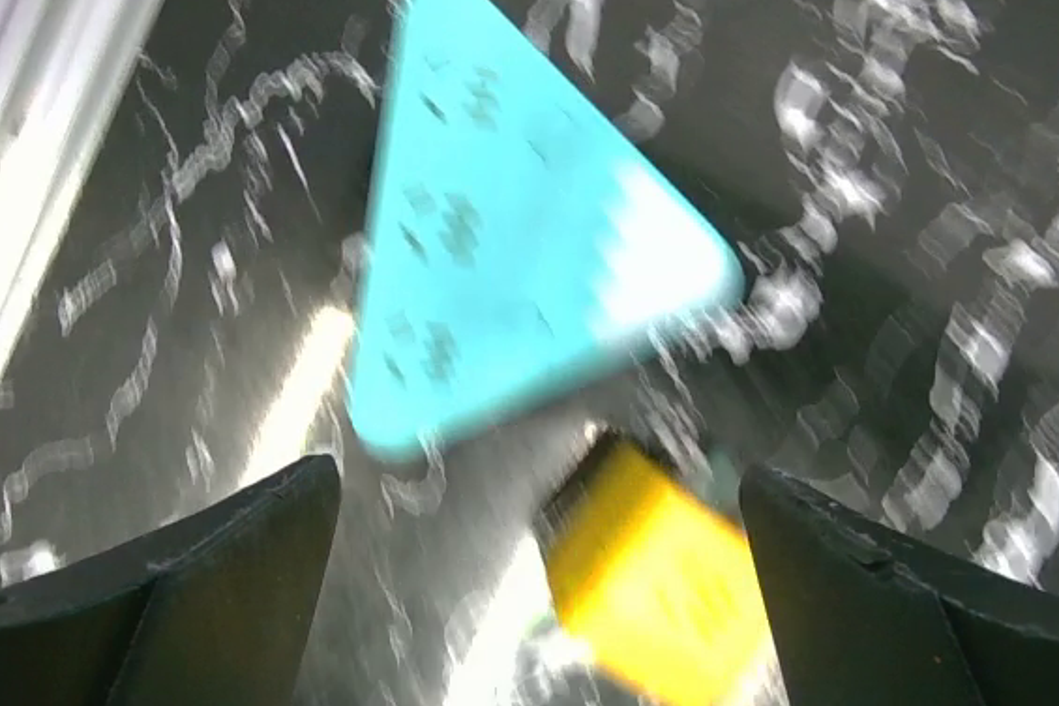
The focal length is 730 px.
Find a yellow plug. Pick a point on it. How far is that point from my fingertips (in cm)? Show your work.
Where the fingertips would meet: pixel (540, 481), depth: about 14.9 cm
Yellow plug: pixel (653, 585), depth: about 23.2 cm
Forward = object depth - fingertip depth = 23.2 - 14.9 = 8.3 cm
Right of the fingertips: about 3.5 cm
Down from the fingertips: about 4.4 cm
Distance = sqrt(forward^2 + right^2 + down^2) = sqrt(8.3^2 + 3.5^2 + 4.4^2) = 10.0 cm
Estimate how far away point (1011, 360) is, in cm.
29.8
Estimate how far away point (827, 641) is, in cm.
10.6
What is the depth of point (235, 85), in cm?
24.8
